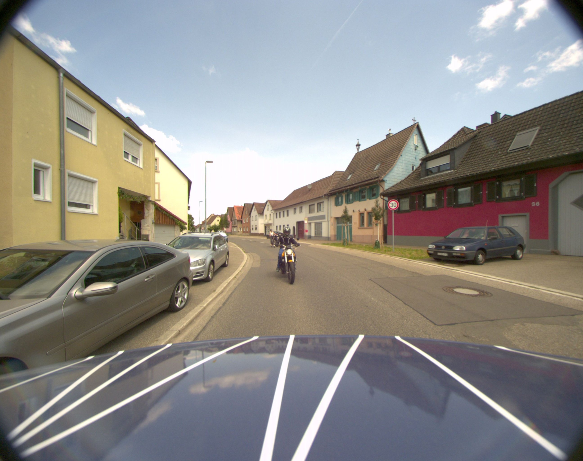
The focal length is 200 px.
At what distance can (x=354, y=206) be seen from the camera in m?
22.5

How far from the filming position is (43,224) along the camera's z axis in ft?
20.5

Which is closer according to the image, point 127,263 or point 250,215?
point 127,263

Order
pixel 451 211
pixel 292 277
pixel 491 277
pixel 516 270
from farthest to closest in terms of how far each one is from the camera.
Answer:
pixel 451 211 → pixel 516 270 → pixel 491 277 → pixel 292 277

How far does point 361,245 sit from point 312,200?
13.8 meters

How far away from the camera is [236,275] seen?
7.86 meters

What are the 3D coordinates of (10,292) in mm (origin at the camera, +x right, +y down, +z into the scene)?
(-3595, 760, 2609)

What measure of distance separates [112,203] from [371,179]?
18881mm

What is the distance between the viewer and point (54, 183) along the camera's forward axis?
6.57 meters

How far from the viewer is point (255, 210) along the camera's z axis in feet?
195

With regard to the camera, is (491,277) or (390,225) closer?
(491,277)

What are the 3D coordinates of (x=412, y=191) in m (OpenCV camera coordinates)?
(8.88, -3.06, 15.17)

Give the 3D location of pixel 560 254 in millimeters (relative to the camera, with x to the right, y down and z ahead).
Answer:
(12230, 1007, 9346)

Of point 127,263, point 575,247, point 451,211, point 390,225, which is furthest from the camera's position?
point 390,225

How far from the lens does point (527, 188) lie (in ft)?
33.1

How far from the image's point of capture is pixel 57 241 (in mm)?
6639

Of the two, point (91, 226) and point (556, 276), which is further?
point (91, 226)

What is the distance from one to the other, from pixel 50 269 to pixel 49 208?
6430mm

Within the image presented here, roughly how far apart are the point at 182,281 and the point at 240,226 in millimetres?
76501

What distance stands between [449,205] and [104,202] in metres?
18.8

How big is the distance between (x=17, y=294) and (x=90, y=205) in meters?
7.07

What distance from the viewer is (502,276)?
647 cm

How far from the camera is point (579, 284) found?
532 centimetres
